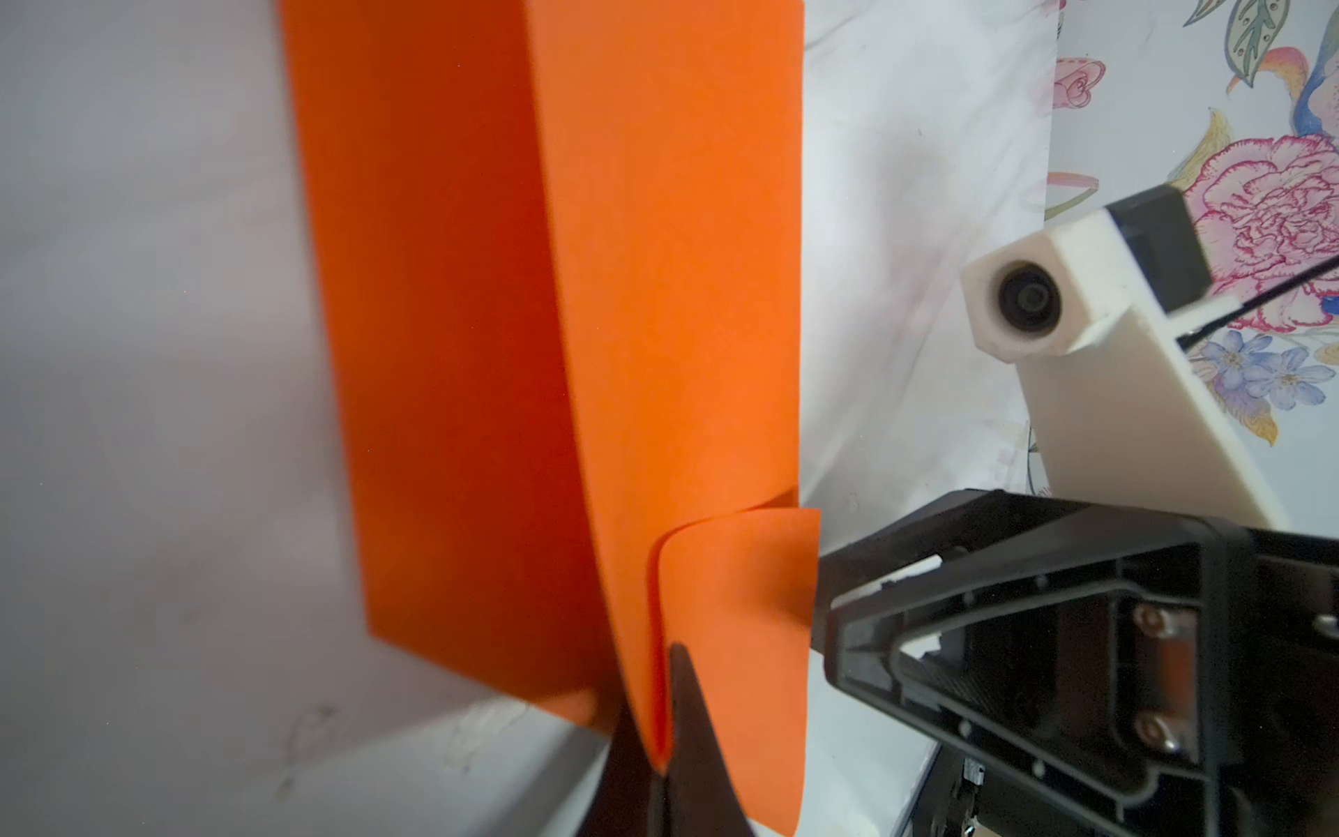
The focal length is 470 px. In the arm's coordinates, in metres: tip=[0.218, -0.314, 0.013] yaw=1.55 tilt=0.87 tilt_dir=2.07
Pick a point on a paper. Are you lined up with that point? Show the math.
Paper: pixel (653, 290)
Going straight down, the gripper lands at: (641, 669)
Error right in the picture: about -0.006 m (measured parallel to the ground, though from here the point appears right of the landing spot)
Error up in the picture: about 0.070 m
Picture right, in the arm's axes = (cos(yaw), sin(yaw)) = (cos(1.55), sin(1.55)) = (0.021, 1.000)
Picture up, in the arm's axes = (-sin(yaw), cos(yaw)) = (-1.000, 0.021)
Move = error right * picture right + error up * picture up = -0.006 * (0.021, 1.000) + 0.070 * (-1.000, 0.021) = (-0.070, -0.005) m
Target = tip + move = (0.218, -0.314) + (-0.070, -0.005) = (0.148, -0.319) m
Distance to move = sqrt((-0.070)^2 + (-0.005)^2) = 0.070 m
Lined up (within 0.02 m)? 0.070 >= 0.02, so no
